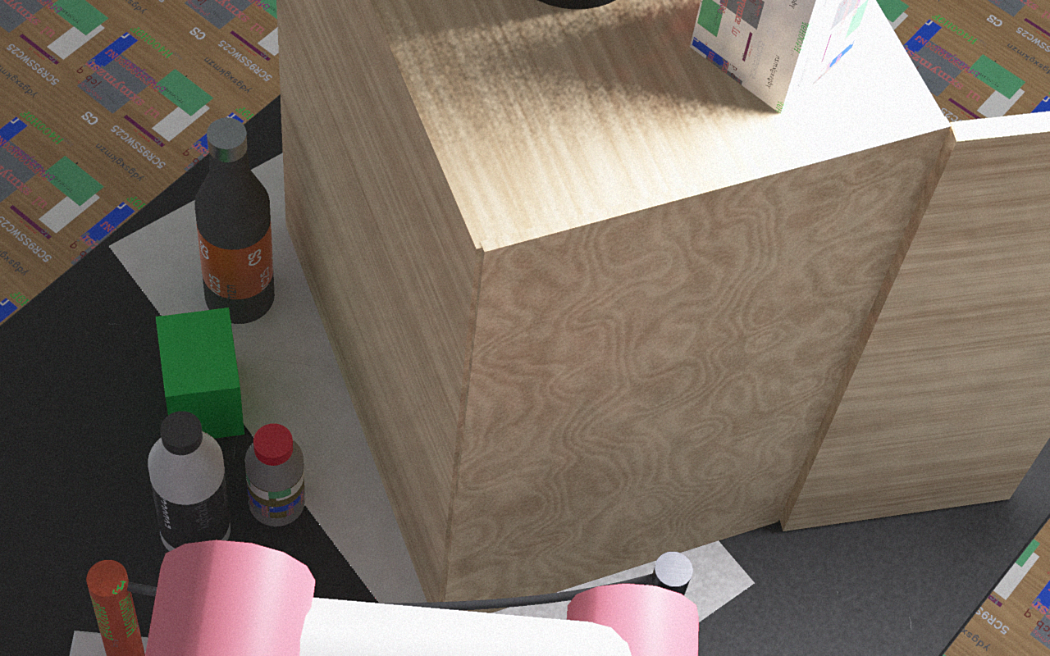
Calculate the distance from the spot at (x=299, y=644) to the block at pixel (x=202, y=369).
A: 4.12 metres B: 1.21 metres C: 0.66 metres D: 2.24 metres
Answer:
C
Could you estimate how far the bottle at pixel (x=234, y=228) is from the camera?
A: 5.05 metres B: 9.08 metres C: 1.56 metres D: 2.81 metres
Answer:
C
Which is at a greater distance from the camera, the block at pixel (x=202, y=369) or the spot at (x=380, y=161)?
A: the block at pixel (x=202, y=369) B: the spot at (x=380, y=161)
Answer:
A
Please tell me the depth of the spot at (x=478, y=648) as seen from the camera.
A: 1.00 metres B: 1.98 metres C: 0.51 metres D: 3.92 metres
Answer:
A
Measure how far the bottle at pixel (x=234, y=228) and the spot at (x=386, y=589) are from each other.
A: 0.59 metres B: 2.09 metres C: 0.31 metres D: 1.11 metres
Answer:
C
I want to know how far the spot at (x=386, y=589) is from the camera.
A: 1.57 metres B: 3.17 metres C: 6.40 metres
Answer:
A
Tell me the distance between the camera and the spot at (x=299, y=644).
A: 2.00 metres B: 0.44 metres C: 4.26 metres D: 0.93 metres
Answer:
D
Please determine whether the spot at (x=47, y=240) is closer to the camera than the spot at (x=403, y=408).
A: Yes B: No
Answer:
B
